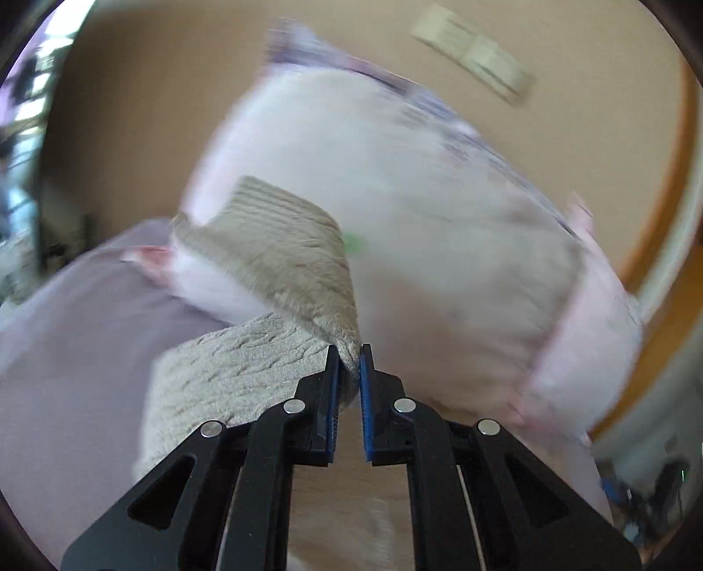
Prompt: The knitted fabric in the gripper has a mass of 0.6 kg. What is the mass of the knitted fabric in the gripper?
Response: The knitted fabric has a mass of 0.6 kg.

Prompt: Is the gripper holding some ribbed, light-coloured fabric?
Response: Yes, it is.

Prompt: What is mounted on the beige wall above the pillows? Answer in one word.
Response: Switches

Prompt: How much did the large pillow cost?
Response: Can't tell from the photo.

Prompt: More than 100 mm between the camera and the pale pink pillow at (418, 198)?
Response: yes

